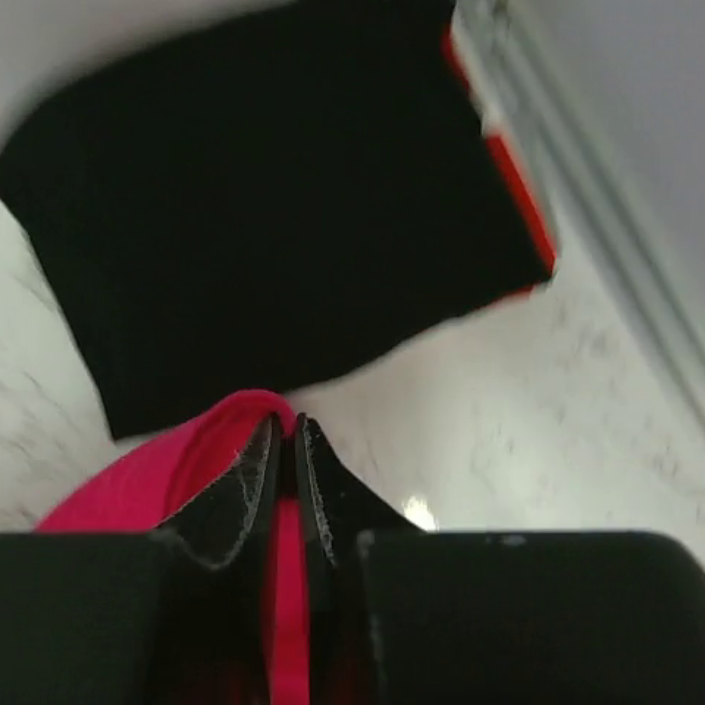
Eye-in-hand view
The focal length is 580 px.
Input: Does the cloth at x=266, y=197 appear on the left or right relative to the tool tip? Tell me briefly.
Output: Relative to my fingers, the cloth at x=266, y=197 is on my left.
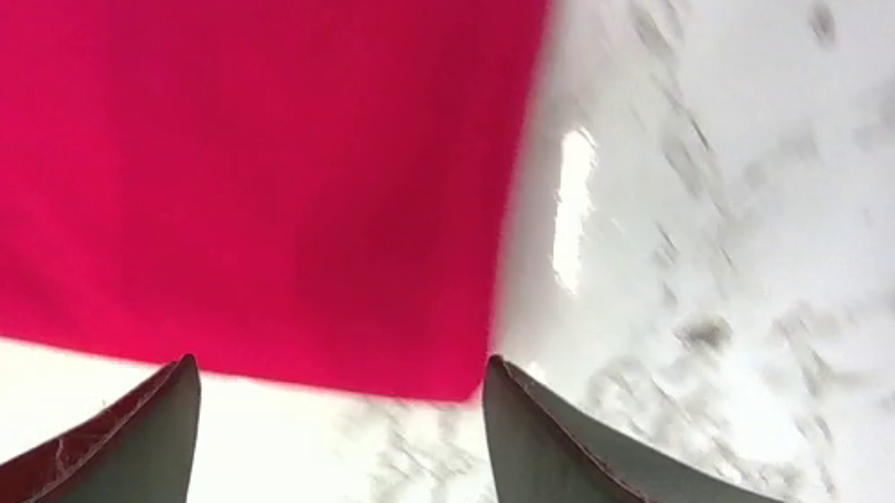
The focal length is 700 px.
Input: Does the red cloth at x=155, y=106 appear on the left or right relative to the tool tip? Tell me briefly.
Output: Relative to my fingers, the red cloth at x=155, y=106 is on my left.
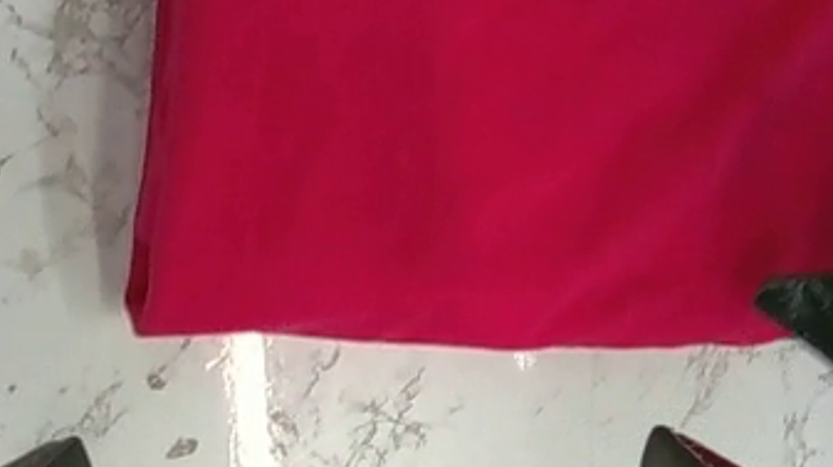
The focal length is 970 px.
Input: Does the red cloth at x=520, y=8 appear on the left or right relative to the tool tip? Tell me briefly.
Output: Relative to my fingers, the red cloth at x=520, y=8 is on my right.
